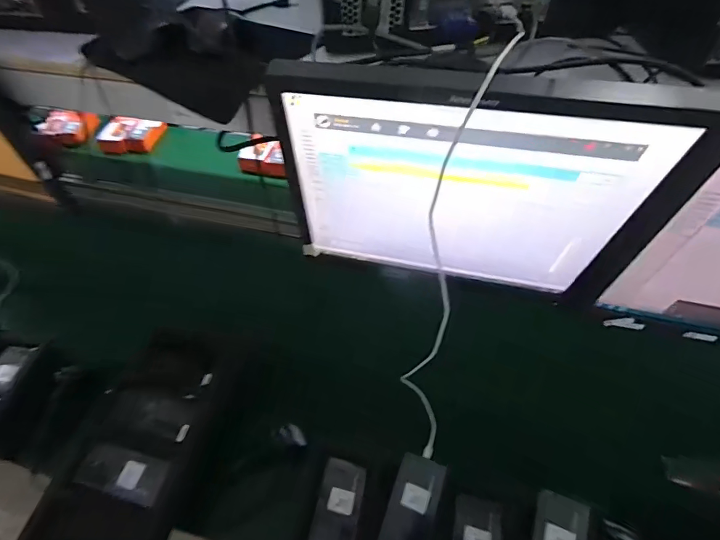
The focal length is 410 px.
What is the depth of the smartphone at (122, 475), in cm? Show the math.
Edges: (83, 460), (162, 487)
Real size across the line of sight ≈ 15.2 cm
Size in the image = √((162 - 83)² + (487 - 460)²) = 83 px
Depth = focal length · real size / size in the image = 410 · 15.2 / 83 = 75.1 cm
